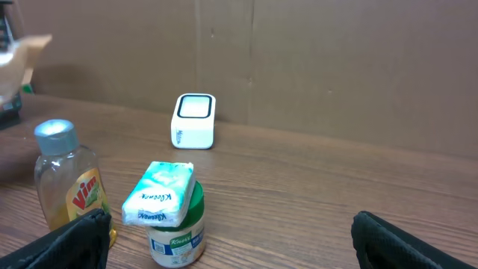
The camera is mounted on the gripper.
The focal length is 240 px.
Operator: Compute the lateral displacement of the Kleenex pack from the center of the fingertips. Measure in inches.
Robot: 2.8 left
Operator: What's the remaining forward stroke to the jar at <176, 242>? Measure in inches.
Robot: 4.3
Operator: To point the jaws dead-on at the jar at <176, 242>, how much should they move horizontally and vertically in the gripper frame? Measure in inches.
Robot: 2.5 left; 5.3 down
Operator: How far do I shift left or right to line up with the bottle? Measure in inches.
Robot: 6.5 left
